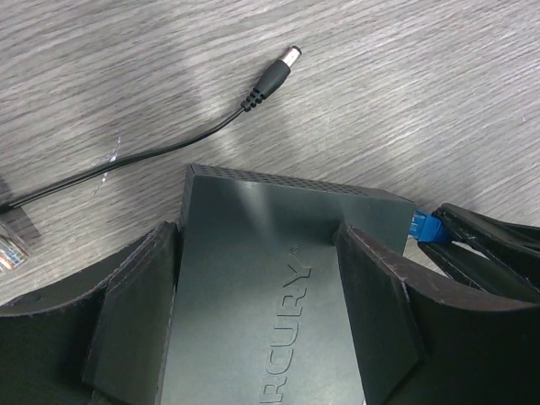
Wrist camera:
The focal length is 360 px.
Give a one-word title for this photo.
Gripper
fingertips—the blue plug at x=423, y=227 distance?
3.2 in
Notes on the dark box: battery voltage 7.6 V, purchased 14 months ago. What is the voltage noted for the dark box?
7.6 V
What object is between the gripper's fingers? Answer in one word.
Box
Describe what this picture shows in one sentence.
A dark grey box with raised lettering sits between two black gripper fingers on a grey wood-grain surface, with a black cable ending in a barrel plug lying behind it and a blue connector on black wires at the right.
